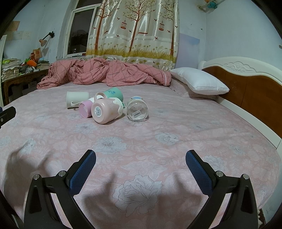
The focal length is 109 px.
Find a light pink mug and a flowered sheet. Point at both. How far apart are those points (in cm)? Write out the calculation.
Light pink mug: pixel (105, 111), depth ≈ 32.7 cm
Flowered sheet: pixel (141, 141), depth ≈ 28.5 cm
Difference across the image ≈ 13.8 cm
Depth difference = 32.7 − 28.5 = 4.2 cm
Straight-line distance = √(difference across the image² + depth difference²) = √(13.8² + 4.2²) = 14.4 cm
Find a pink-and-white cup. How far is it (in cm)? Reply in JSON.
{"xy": [86, 109], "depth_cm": 35.7}
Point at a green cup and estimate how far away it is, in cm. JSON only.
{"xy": [113, 93], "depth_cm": 46.1}
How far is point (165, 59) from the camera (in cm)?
119.9
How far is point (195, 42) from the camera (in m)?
1.132
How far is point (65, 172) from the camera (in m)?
0.064
